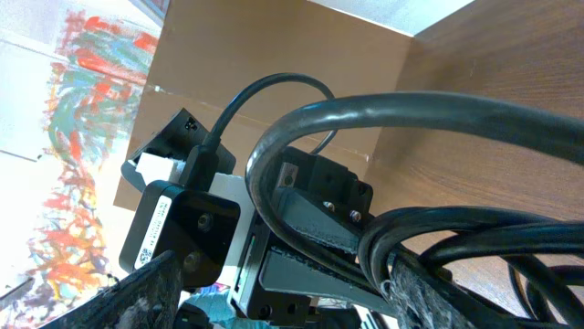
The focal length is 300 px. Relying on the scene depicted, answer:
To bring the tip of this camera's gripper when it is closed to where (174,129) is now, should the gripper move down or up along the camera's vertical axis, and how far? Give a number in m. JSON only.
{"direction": "up", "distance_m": 0.059}

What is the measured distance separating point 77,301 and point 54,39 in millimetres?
2131

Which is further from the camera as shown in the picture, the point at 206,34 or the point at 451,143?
the point at 206,34

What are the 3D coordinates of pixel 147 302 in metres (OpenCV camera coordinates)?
(-0.035, 0.034, 0.072)

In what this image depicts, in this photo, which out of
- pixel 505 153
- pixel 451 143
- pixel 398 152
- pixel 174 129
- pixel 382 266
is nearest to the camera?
pixel 382 266

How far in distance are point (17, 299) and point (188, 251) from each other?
3.38m

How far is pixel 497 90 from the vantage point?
0.52 m

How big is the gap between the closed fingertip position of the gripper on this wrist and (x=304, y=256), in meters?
0.05

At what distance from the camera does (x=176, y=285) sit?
8.9 cm

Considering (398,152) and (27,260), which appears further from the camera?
(27,260)

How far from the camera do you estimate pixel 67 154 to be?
234.6cm

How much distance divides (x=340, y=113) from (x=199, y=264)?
0.11 meters

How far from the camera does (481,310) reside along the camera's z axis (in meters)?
0.06

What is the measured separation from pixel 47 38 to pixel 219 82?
7.214 feet

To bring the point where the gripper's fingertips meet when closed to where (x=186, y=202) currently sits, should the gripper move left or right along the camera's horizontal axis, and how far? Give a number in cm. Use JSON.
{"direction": "left", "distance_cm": 4.5}

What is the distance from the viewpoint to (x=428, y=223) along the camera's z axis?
0.292 feet

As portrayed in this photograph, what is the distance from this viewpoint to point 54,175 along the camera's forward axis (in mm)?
2352

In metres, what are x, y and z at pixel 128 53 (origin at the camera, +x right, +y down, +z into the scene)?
(-1.265, -0.857, 2.305)

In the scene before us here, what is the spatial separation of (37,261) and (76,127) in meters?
1.17

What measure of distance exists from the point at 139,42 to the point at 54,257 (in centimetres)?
189.0

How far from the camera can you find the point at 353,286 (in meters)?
0.13

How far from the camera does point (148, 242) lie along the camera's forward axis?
0.12 metres

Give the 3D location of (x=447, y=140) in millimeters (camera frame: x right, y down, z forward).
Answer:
(328, -47, 614)

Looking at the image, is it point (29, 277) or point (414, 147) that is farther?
point (29, 277)

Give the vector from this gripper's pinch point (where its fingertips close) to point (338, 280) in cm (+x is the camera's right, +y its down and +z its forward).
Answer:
(2.2, 1.9, 4.0)

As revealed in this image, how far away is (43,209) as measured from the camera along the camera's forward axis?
237.6cm

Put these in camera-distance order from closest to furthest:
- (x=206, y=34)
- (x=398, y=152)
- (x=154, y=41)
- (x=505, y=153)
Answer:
(x=505, y=153) < (x=398, y=152) < (x=206, y=34) < (x=154, y=41)
